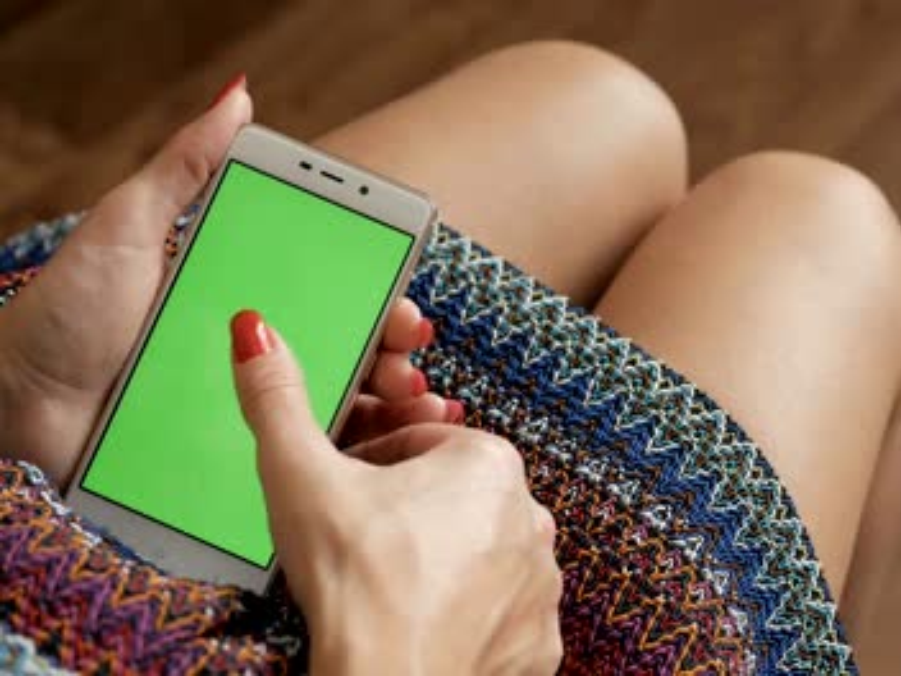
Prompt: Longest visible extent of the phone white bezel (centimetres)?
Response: I'd say 14.0 cm.

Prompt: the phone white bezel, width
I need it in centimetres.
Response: About 6.9 cm across.

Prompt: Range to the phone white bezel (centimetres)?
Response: The phone white bezel sits about 66.7 cm away.

